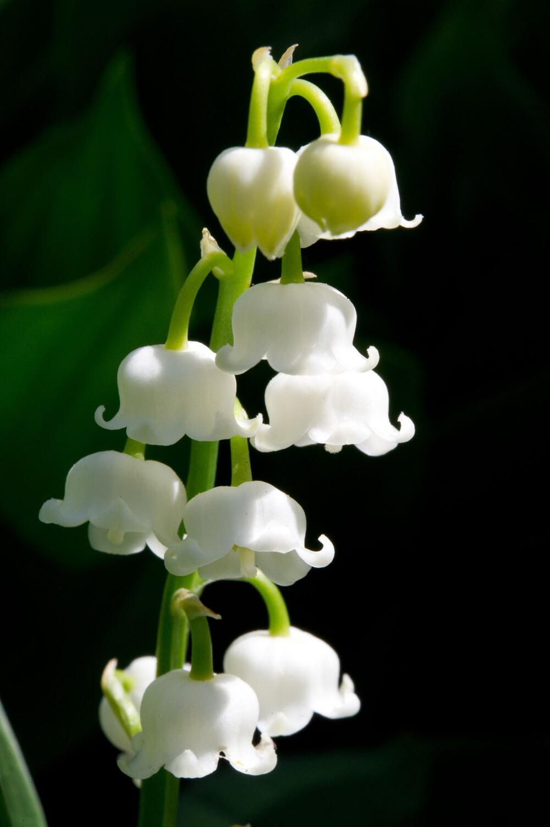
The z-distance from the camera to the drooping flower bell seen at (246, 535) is 9 centimetres.
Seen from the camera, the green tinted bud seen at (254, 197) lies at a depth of 8 centimetres.
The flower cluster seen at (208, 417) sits 9 centimetres from the camera.
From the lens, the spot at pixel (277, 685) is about 10 centimetres away.
